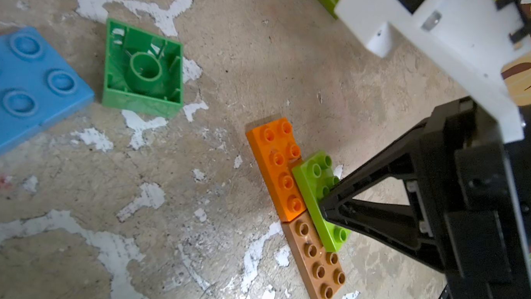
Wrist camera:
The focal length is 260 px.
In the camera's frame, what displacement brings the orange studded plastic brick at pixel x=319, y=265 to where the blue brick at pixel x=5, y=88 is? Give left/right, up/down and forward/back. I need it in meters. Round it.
Left by 0.13 m / up by 0.09 m / back by 0.09 m
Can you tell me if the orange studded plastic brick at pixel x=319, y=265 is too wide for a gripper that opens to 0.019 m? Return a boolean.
True
